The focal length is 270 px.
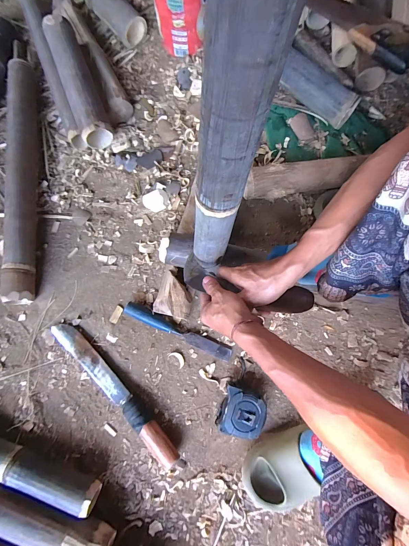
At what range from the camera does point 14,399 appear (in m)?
0.525

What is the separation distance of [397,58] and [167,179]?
1.752 feet

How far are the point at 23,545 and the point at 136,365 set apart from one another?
0.300 metres

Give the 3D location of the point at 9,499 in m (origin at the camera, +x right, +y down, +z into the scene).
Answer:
(-0.316, 0.367, 0.444)

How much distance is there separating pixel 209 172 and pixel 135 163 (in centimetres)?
43.8

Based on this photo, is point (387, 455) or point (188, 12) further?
point (188, 12)

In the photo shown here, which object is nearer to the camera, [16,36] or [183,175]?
[183,175]

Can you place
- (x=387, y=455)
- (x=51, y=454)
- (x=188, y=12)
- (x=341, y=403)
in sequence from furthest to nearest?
(x=188, y=12) > (x=51, y=454) > (x=341, y=403) > (x=387, y=455)

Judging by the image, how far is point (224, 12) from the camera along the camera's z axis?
141mm

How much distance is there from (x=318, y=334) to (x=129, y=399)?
0.391 metres

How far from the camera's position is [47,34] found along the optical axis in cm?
61.7

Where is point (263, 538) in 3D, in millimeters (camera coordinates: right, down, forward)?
(103, 462, 461)

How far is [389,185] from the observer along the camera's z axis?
240 mm

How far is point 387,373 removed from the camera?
20.28 inches

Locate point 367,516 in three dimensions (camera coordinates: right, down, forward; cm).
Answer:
(20.1, 29.9, 32.1)

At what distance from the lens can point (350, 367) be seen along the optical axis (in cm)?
52.0

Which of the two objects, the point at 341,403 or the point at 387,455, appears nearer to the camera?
the point at 387,455

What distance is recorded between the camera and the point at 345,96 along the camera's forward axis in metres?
0.573

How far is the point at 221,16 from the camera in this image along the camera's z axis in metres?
0.144

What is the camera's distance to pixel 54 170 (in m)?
0.662

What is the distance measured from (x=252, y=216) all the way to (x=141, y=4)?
26.13 inches

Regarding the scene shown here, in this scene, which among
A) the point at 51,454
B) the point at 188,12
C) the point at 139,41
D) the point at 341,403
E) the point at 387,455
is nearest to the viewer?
the point at 387,455

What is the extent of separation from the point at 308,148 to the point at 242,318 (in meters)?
0.483
